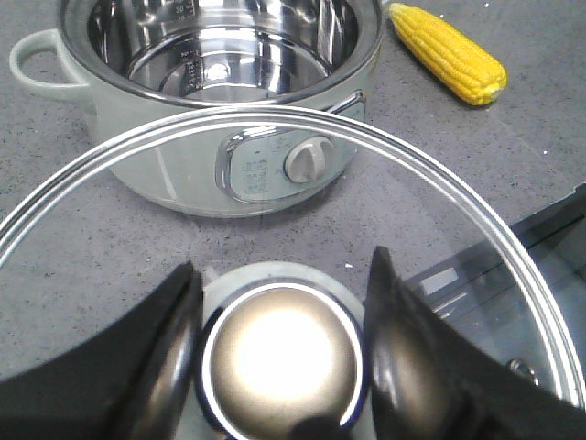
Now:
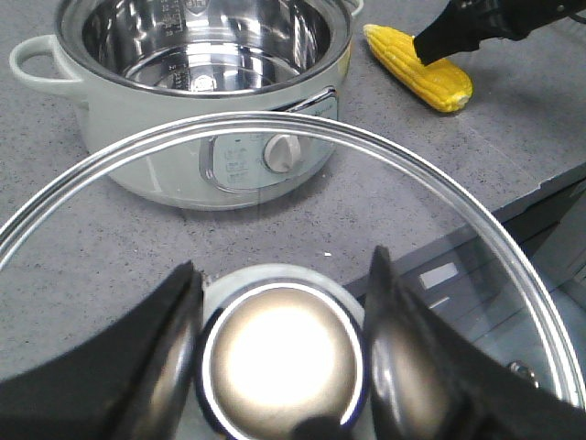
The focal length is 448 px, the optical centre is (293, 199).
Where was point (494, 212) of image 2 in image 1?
[526, 219]
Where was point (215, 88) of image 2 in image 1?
[230, 79]
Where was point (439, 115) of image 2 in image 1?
[468, 108]
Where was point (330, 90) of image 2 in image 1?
[357, 94]
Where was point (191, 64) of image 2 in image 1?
[205, 53]
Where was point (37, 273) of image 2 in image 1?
[47, 284]
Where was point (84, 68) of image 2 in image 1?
[90, 72]
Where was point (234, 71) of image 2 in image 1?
[251, 59]
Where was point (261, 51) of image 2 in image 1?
[281, 38]
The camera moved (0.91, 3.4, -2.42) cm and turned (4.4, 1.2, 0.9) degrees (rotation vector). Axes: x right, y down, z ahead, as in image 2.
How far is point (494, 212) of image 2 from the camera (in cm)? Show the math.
Same point in image 1: (526, 219)
Lens distortion: small
With the camera's turn undone = (526, 219) rotated by (-4.4, -1.2, -0.9) degrees = (516, 250)
Shift in y = 250 - 212 = 38 px
Pixels from centre = 250 - 199 = 51 px
Depth = (focal length * move down - pixels from centre * move ahead) / shift = (448 * 3.4 - 51 * (-2.42)) / 38 = (1523.2 - (-123.42)) / 38 = 1646.62 / 38 = 43.3 cm
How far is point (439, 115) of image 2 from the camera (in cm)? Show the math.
Same point in image 1: (468, 108)
Lens distortion: small
With the camera's turn undone = (468, 108) rotated by (-4.4, -1.2, -0.9) degrees = (454, 141)
Shift in y = 141 - 115 = 26 px
Pixels from centre = 141 - 199 = -58 px
Depth = (focal length * move down - pixels from centre * move ahead) / shift = (448 * 3.4 - (-58) * (-2.42)) / 26 = (1523.2 - 140.36) / 26 = 1382.84 / 26 = 53.2 cm
